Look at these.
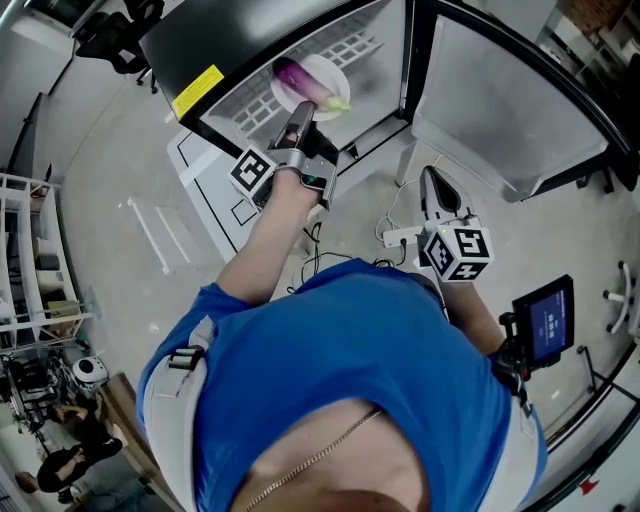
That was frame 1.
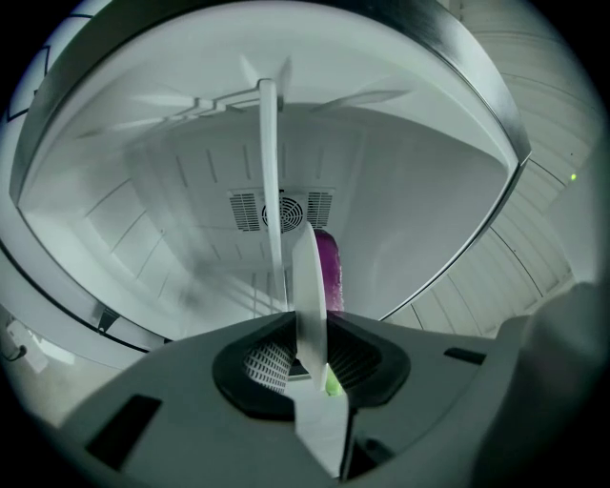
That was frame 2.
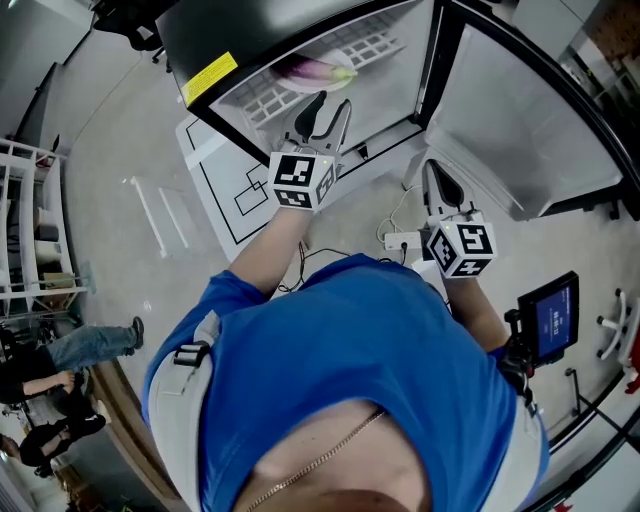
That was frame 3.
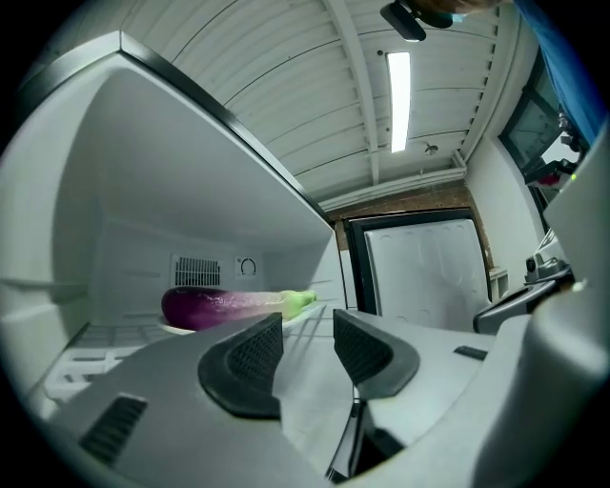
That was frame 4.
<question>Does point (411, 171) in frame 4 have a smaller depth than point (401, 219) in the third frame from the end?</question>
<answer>no</answer>
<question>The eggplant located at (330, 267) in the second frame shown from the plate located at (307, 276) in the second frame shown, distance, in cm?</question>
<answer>4.2 centimetres</answer>
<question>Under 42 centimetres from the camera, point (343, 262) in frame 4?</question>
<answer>yes</answer>
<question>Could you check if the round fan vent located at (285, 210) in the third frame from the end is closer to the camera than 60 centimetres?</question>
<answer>yes</answer>
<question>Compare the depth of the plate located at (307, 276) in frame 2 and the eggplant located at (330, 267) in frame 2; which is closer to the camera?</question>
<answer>the plate</answer>
